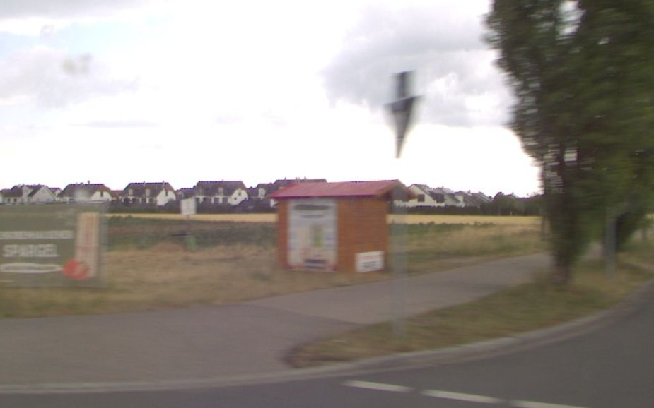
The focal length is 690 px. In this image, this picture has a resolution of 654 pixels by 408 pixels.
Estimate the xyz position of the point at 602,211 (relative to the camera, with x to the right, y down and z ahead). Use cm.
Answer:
(484, 13, 1306)

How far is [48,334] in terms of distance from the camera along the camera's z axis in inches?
332

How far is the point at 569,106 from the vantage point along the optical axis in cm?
1275

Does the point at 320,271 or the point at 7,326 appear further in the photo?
the point at 320,271

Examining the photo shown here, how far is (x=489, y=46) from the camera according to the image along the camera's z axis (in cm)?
1360

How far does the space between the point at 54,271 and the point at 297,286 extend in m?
5.29

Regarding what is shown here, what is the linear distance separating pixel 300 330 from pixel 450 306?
11.5ft

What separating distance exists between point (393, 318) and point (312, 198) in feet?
29.1

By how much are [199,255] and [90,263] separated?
13438 mm

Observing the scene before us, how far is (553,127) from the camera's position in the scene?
12.8m

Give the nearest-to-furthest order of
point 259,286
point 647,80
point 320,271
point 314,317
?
point 314,317, point 647,80, point 259,286, point 320,271

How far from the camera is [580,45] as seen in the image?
13.0 meters

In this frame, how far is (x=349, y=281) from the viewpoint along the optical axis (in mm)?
15811

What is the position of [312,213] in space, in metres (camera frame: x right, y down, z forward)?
(-0.44, 0.25, 18.36)

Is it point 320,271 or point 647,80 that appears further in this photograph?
point 320,271

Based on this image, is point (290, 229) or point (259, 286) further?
point (290, 229)

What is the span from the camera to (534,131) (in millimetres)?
13418

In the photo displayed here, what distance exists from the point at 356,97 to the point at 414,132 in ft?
2.76

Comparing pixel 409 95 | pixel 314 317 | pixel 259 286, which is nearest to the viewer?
pixel 409 95

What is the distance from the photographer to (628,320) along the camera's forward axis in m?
11.8

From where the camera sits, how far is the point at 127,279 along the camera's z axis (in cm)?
1827

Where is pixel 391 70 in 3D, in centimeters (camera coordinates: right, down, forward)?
(77, -158, 875)

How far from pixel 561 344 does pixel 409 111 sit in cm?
346
